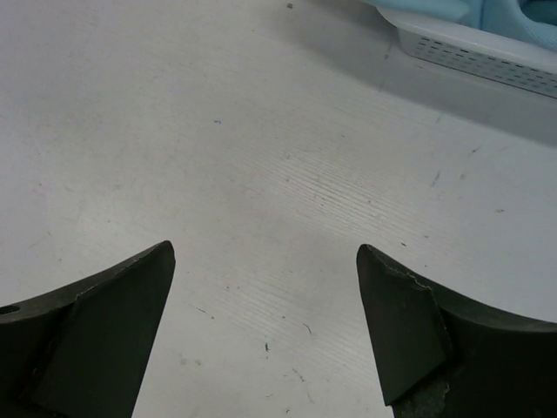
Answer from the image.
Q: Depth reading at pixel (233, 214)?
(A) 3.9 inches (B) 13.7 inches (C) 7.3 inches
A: (B)
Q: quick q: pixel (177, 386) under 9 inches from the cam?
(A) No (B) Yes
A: (A)
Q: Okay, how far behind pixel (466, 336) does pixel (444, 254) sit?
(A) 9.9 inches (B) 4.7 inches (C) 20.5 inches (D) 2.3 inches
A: (A)
